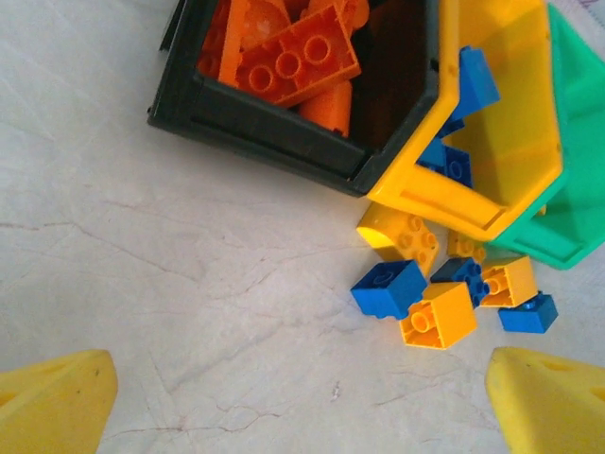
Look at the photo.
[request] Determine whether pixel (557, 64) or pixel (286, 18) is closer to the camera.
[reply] The closer one is pixel (286, 18).
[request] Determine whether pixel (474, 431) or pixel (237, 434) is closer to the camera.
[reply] The closer one is pixel (237, 434).
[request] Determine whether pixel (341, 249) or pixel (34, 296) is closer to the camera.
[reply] The closer one is pixel (34, 296).
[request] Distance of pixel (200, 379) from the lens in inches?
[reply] 6.9 inches.
